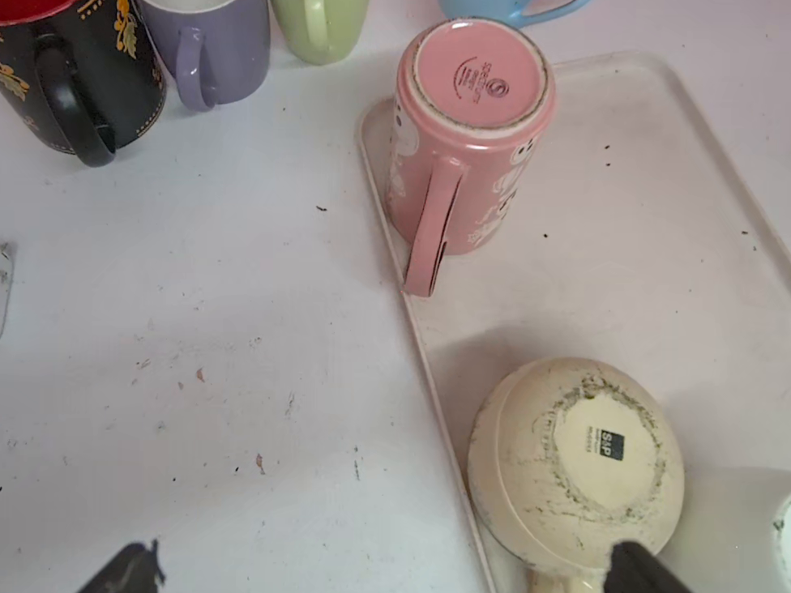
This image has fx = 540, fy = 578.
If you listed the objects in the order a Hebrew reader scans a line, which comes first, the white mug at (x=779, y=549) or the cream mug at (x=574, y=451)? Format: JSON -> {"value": "the white mug"}
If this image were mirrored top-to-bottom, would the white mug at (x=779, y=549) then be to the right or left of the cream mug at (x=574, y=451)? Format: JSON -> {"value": "right"}
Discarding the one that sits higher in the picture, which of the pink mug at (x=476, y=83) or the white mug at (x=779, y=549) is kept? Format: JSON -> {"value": "the white mug"}
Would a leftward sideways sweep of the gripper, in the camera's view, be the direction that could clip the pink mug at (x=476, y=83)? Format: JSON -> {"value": "no"}
